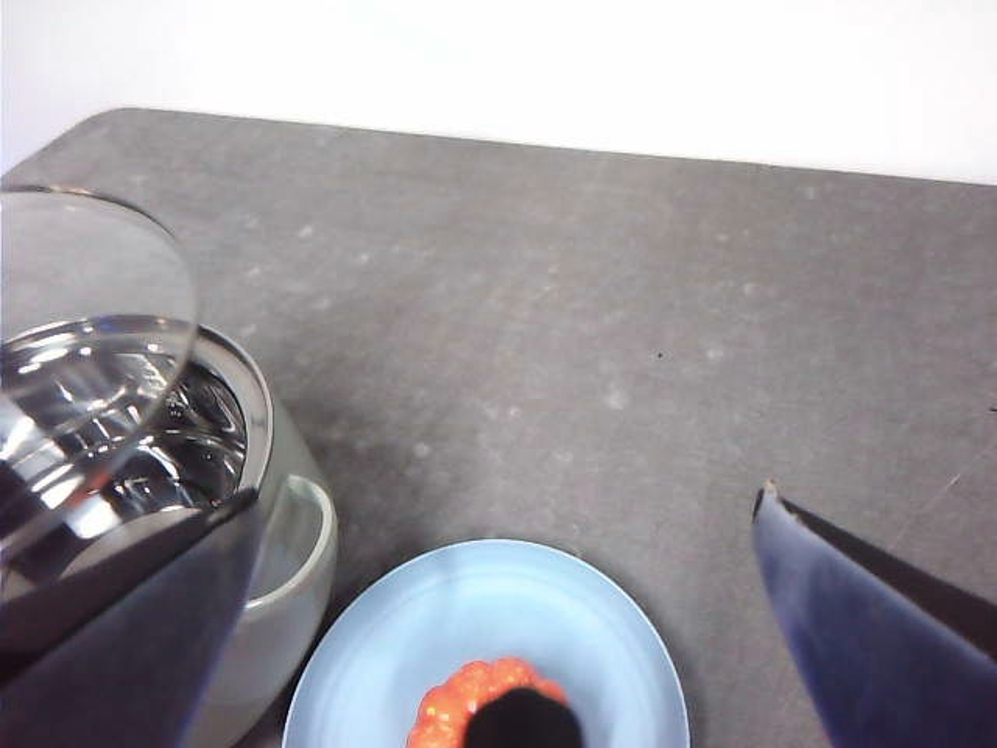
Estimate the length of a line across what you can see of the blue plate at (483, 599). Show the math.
Real size: about 18.2 cm
Edge pixels: (321, 644), (662, 644)
Apparent size = 662 - 321 = 341 px
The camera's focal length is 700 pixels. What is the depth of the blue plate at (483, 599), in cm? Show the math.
Distance = focal length * real size / apparent size = 700 * 18.2 / 341 = 37.4 cm
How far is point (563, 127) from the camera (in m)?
0.758
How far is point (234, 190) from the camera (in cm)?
75.9
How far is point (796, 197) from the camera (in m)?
0.663
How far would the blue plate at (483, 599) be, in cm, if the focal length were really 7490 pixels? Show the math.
Distance = focal length * real size / apparent size = 7490 * 18.2 / 341 = 399.8 cm
